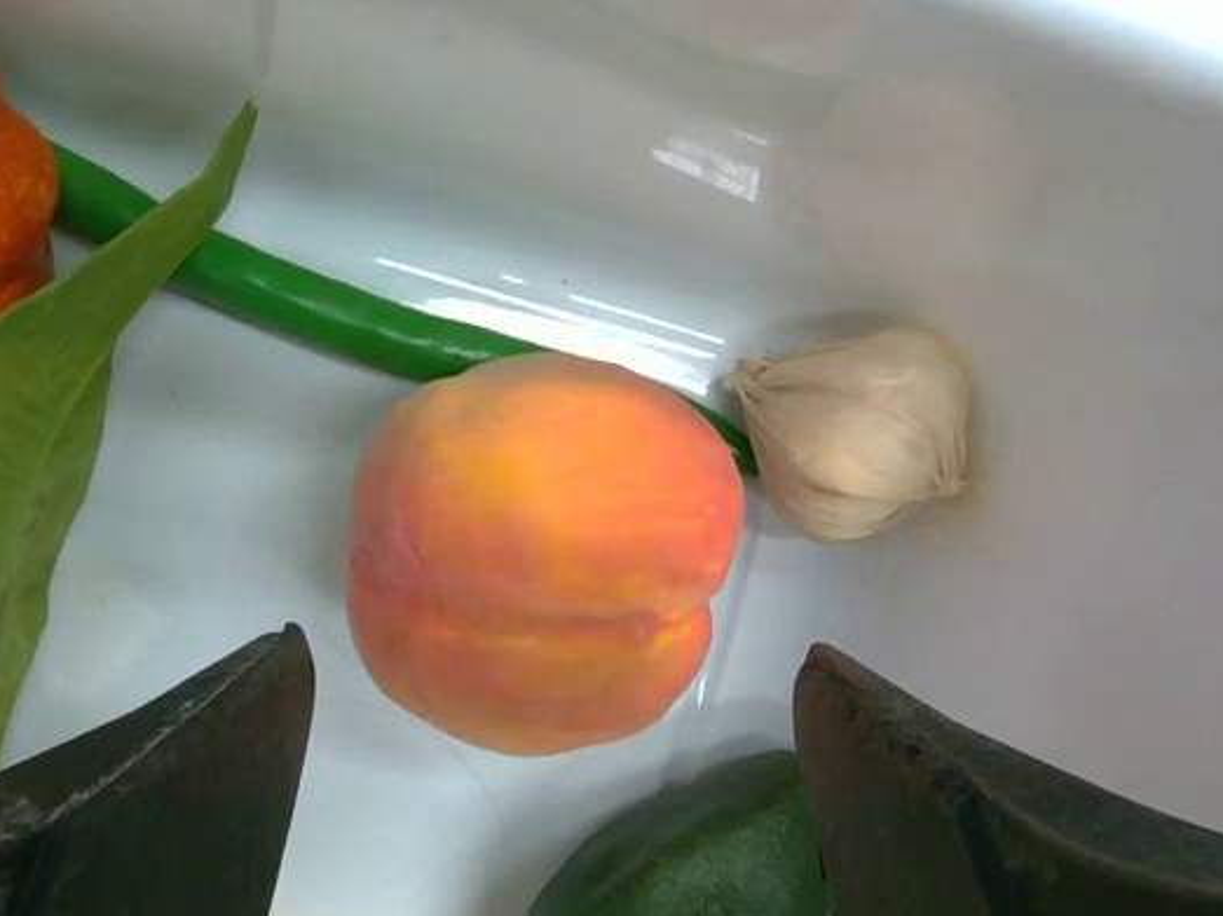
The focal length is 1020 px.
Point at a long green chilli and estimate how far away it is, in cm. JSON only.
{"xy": [415, 345], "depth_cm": 21.9}
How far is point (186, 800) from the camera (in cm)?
10.2
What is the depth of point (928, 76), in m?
0.116
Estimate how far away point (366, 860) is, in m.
0.250
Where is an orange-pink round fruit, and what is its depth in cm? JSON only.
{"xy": [547, 497], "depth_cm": 16.8}
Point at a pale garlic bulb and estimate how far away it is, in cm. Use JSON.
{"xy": [858, 404], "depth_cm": 21.0}
